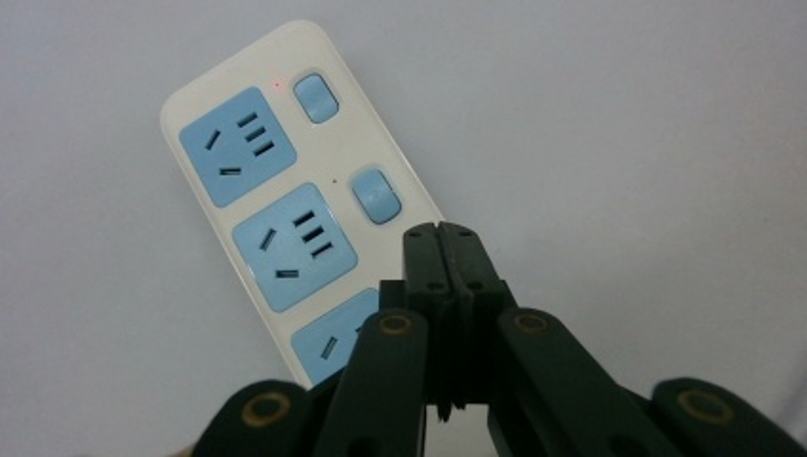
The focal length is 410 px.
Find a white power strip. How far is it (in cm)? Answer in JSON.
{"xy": [313, 195], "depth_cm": 14.2}
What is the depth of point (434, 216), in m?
0.139
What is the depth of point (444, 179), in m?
0.169
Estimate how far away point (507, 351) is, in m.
0.068
